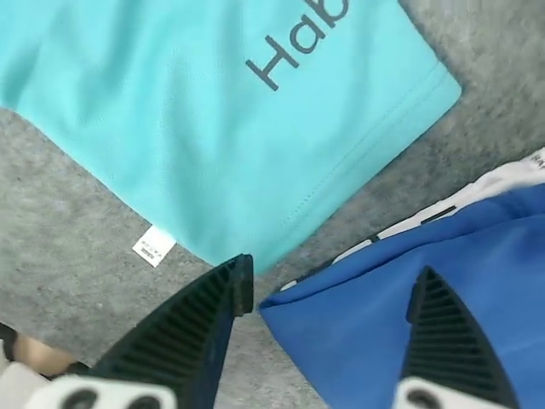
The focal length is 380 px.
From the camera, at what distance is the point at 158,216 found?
204mm

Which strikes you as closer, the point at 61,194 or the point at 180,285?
the point at 61,194

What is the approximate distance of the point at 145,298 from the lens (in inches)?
8.79

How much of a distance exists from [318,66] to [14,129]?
0.148 m

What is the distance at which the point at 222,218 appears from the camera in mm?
207

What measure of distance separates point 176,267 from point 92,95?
0.098 metres

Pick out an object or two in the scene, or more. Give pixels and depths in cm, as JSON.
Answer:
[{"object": "blue shirt", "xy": [477, 281], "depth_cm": 18.3}]

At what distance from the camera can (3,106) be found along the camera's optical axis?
0.180 m

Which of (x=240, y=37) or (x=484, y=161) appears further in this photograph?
(x=484, y=161)

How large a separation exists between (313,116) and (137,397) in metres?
0.149

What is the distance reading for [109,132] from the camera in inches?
7.38

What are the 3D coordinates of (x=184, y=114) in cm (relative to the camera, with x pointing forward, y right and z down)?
(18.6, -4.7, -4.4)

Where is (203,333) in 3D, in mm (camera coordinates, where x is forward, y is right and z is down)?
(95, -19, 32)

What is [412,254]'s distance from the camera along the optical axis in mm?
185

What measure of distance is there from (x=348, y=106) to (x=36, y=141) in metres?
0.153

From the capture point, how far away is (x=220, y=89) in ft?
0.600

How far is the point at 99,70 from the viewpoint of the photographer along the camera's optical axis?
177mm
